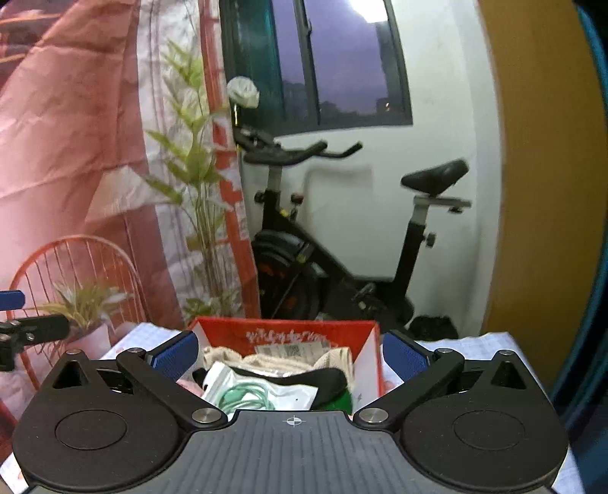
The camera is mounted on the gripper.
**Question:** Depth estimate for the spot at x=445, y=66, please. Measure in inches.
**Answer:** 32.5

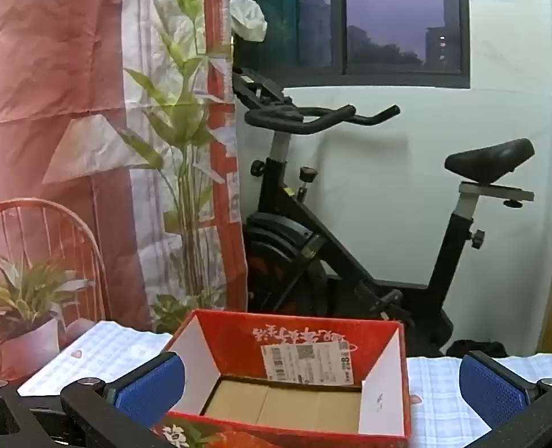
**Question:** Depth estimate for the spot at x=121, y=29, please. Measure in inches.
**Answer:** 32.6

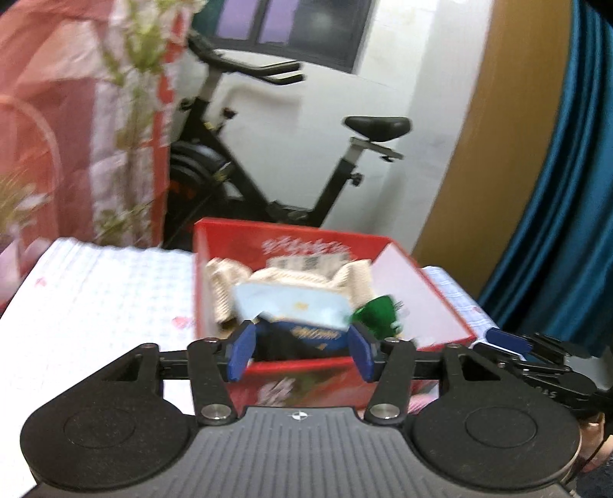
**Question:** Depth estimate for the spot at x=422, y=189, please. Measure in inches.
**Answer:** 35.3

